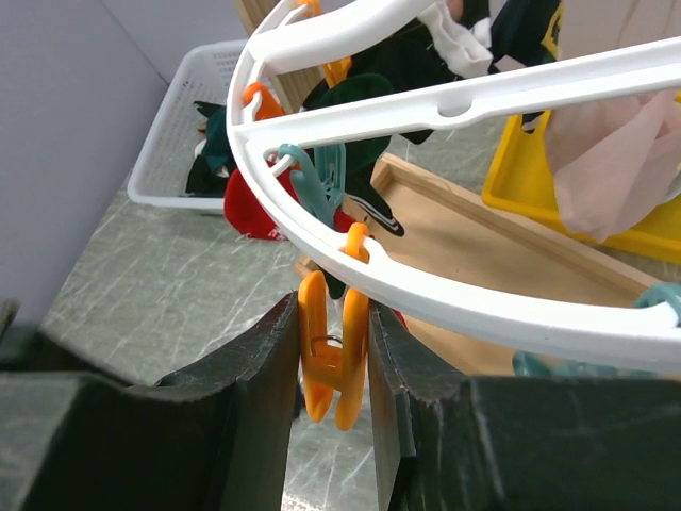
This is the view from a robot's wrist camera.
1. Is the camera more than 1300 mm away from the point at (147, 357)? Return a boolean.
false
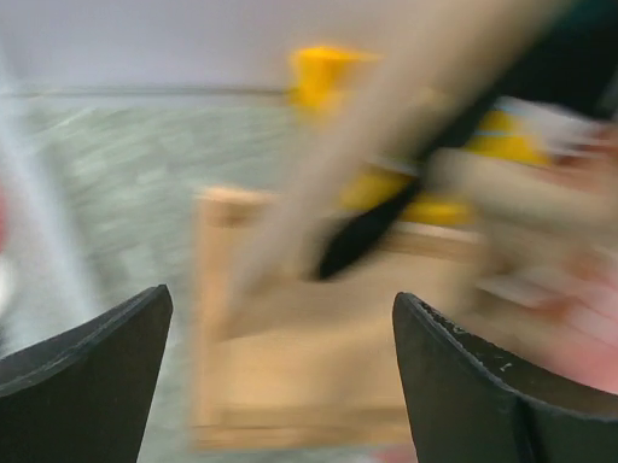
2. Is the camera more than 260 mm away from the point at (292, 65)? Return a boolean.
true
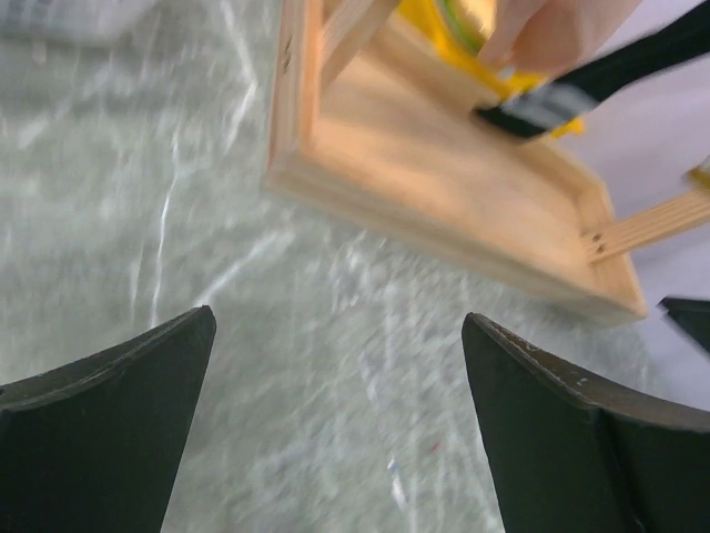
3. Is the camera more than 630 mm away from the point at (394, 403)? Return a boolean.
false
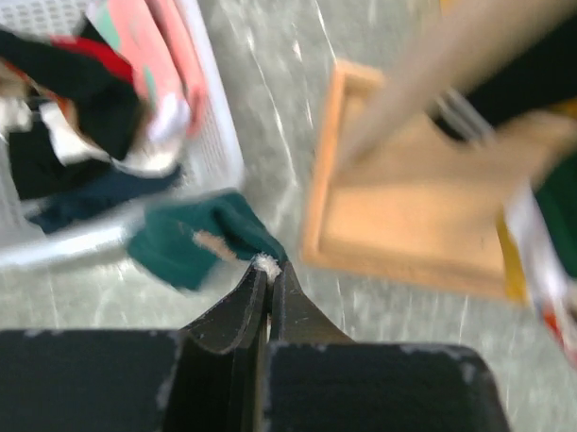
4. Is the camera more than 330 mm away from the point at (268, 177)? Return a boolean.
true
